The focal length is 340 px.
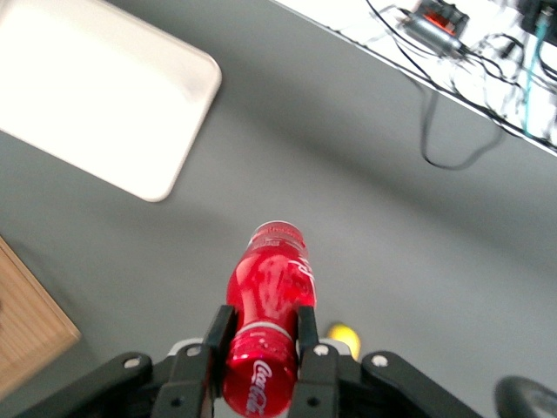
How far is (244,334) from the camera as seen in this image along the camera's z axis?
0.386 feet

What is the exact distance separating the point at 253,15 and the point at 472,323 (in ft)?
2.23

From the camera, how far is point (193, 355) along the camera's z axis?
10.6cm

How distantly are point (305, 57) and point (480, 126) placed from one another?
0.34 meters

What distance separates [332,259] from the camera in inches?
23.84

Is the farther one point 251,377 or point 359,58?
point 359,58

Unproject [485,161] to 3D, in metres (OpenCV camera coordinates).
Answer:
(0.365, -0.086, 0.600)

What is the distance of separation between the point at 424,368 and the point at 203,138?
0.59 meters

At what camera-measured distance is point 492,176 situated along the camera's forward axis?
0.60m

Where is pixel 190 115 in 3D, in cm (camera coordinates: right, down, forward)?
(-16.0, -16.2, 57.8)

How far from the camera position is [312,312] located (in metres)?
0.14

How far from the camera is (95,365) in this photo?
612mm

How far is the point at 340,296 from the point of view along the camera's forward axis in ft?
2.01

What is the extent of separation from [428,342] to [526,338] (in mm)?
189

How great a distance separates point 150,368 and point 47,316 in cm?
60.2

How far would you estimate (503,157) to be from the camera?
60.1 centimetres

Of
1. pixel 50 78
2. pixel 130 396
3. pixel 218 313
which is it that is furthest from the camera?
pixel 50 78

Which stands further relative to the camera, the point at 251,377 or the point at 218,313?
the point at 218,313

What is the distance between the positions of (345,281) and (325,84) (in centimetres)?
35.1

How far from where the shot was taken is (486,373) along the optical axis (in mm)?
630

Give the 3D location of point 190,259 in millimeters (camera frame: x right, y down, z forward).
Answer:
(-165, 89, 599)

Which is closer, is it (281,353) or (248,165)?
(281,353)

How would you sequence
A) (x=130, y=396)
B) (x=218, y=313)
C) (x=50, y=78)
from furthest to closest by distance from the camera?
(x=50, y=78) → (x=218, y=313) → (x=130, y=396)
